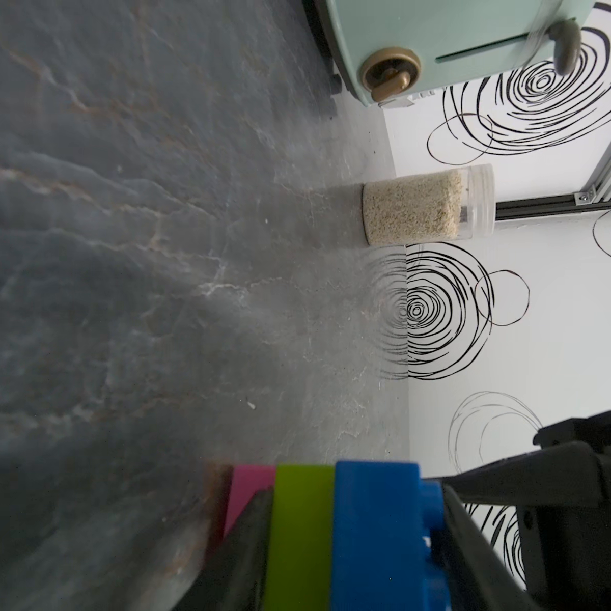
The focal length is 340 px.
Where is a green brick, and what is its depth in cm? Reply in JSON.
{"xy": [299, 546], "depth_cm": 7.9}
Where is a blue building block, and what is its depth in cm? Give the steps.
Pixel: (388, 512)
Edge pixels: (332, 536), (428, 536)
Span in the image = 428 − 332 = 96 px
Actual span ≈ 2.0 cm
Distance from the camera = focal length × actual span / span in the image = 340 × 2.0 / 96 = 7.1 cm
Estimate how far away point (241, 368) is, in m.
0.12
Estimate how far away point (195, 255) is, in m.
0.10
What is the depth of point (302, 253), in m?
0.18
